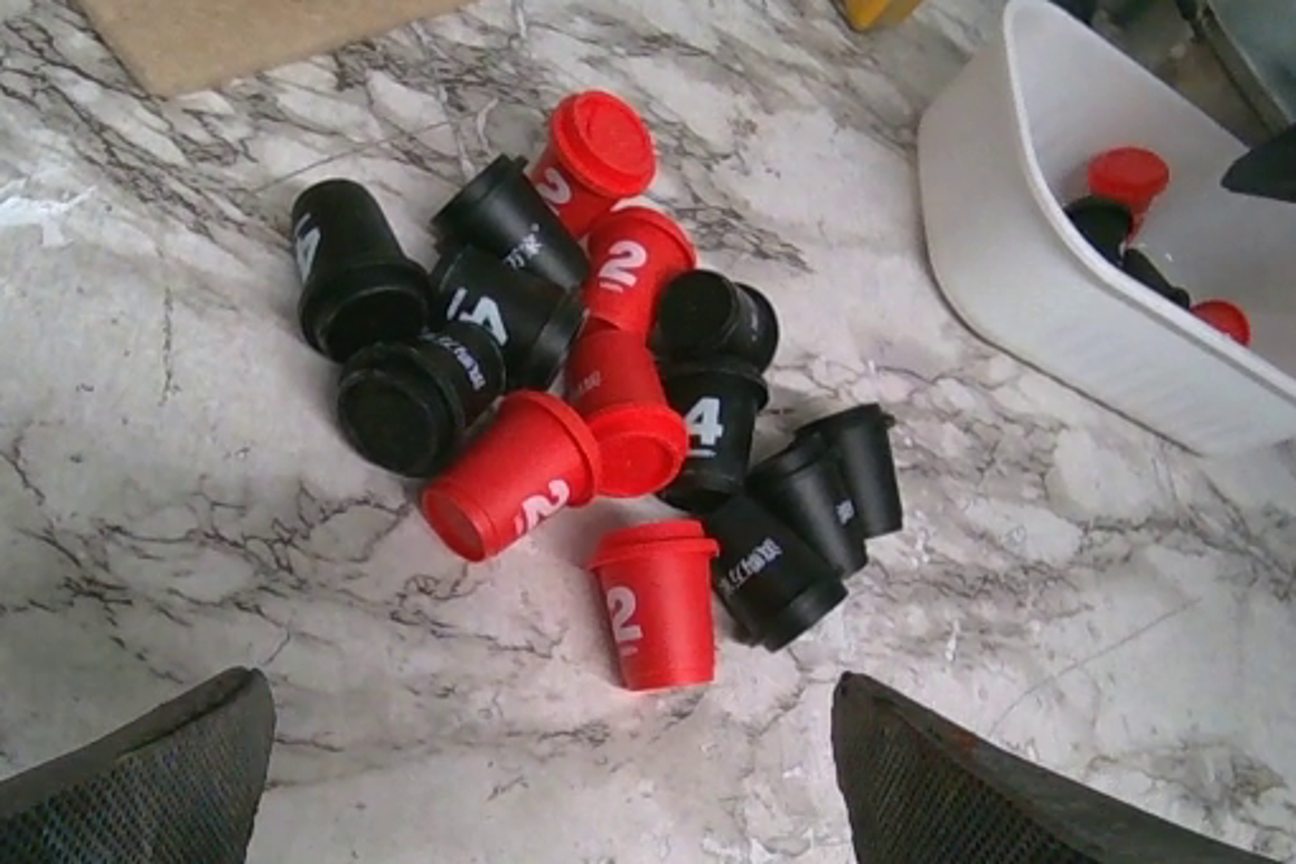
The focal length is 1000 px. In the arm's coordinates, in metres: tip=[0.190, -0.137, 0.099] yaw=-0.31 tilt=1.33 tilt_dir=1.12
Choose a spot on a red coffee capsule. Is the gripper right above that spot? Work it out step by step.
Red coffee capsule: pixel (651, 570)
Going straight down, the gripper lands at: (327, 802)
Offset right in the image: about 0.073 m
Offset up in the image: about 0.062 m
Image right, in the arm's axes = (cos(yaw), sin(yaw)) = (cos(-0.31), sin(-0.31)) = (0.952, -0.305)
Image up, in the arm's axes = (-sin(yaw), cos(yaw)) = (0.305, 0.952)
Move = offset right * image right + offset up * image up = 0.073 * (0.952, -0.305) + 0.062 * (0.305, 0.952) = (0.088, 0.037) m
New position = tip + move = (0.190, -0.137) + (0.088, 0.037) = (0.278, -0.100) m
Distance to move = sqrt(0.088^2 + 0.037^2) = 0.095 m
Lined up (within 0.02 m)? 0.095 >= 0.02, so no
